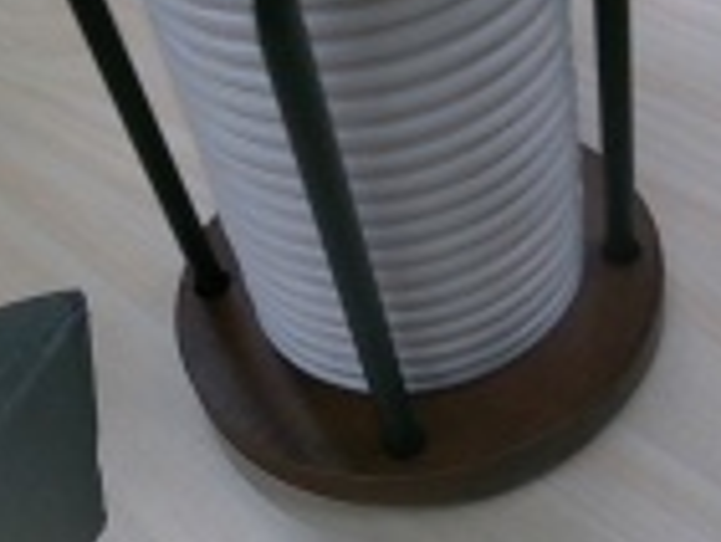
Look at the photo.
[request] What's the distance from my viewpoint to the spot at pixel (x=391, y=74)? Tell me briefly.
[reply] About 167 mm from the camera.
[request] what is distance of the spot at pixel (x=309, y=488) to the camera
Tell me briefly.
[reply] The depth is 219 mm.
[request] checking depth order, the cups near (x=391, y=161) or the spot at pixel (x=222, y=401) nearer the camera? Tell me briefly.
[reply] That's the cups near (x=391, y=161).
[request] Taking 200 mm as the threshold, is the spot at pixel (x=145, y=426) beyond it from the camera? (yes/no)
[reply] yes
[request] What distance separates the spot at pixel (x=457, y=201) from the camera? Tell me briefly.
[reply] 187 mm or so.
[request] How far into the scene is the spot at pixel (x=222, y=155), counting from the camera? Tell me briefly.
[reply] Approximately 192 mm.
[request] Tell me how far into the scene the spot at pixel (x=360, y=288) sits, measured from the camera. Tell me briefly.
[reply] Somewhere near 176 mm.
